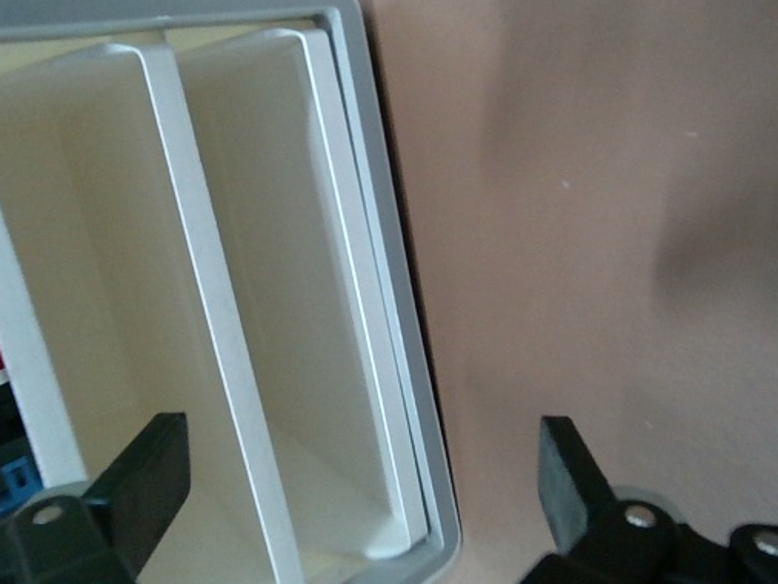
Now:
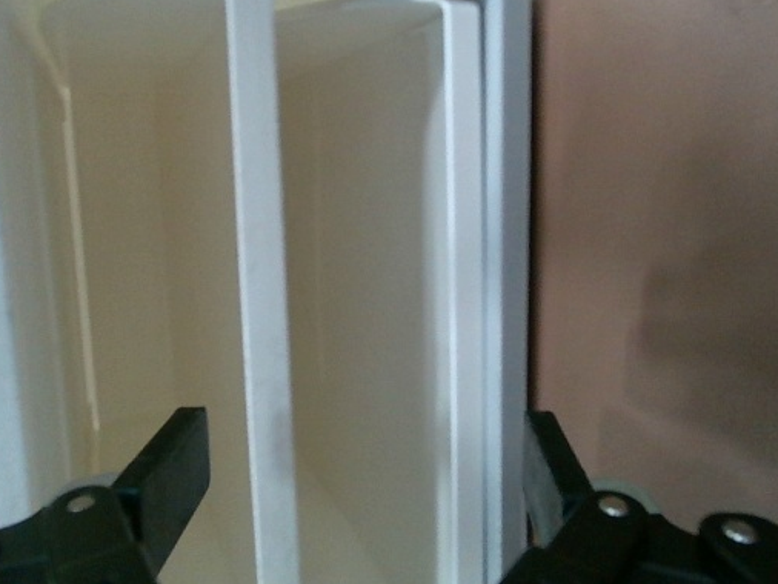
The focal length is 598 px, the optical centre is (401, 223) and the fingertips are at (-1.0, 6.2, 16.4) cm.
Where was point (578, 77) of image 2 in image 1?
[405, 73]
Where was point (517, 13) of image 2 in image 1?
[355, 33]
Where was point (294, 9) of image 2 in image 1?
[185, 52]
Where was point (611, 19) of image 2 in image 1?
[417, 32]
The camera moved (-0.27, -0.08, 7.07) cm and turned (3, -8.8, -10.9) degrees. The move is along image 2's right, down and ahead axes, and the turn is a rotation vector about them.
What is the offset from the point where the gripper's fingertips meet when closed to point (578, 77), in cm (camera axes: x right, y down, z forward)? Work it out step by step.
Match in image 1: (405, 73)
Lens distortion: small
With the camera's turn undone = (405, 73) rotated by (-3, 8.8, 10.9) degrees = (522, 116)
Shift in x = 522 - 578 = -56 px
Pixels from centre = 522 - 401 = 121 px
Depth = (focal length × move right - pixels from centre × move ahead) / shift = (598 × (-0.27) - 121 × 7.07) / (-56) = (-161.46 - 855.47) / (-56) = -1016.93 / (-56) = 18.2 cm
Right of the camera = (x - centre x) × depth / focal length = (578 - 401) × 18.2 / 598 = 5.4 cm
Down from the camera = (y - centre y) × depth / focal length = (77 - 223) × 18.2 / 598 = -4.4 cm
From the fingertips = (right, down, depth) - fingertips = (5.4, -4.4, 18.2) - (-1.0, 6.2, 16.4) = (6.4, -10.6, 1.8) cm
Would the fingertips close on that exact spot? no
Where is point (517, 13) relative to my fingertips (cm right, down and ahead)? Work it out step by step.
Match in image 1: (355, 33)
Lens distortion: small
With the camera's turn undone = (355, 33) rotated by (-3, 8.8, 10.9) degrees = (480, 70)
Shift in y = 70 - 13 = 57 px
Pixels from centre = 70 - 223 = -153 px
Depth = (focal length × move down - pixels from centre × move ahead) / shift = (598 × (-0.08) - (-153) × 7.07) / 57 = (-47.84 - (-1081.71)) / 57 = 1033.87 / 57 = 18.1 cm
Right of the camera = (x - centre x) × depth / focal length = (517 - 401) × 18.1 / 598 = 3.5 cm
Down from the camera = (y - centre y) × depth / focal length = (13 - 223) × 18.1 / 598 = -6.4 cm
From the fingertips = (right, down, depth) - fingertips = (3.5, -6.4, 18.1) - (-1.0, 6.2, 16.4) = (4.5, -12.6, 1.7) cm
Would the fingertips close on that exact spot? no
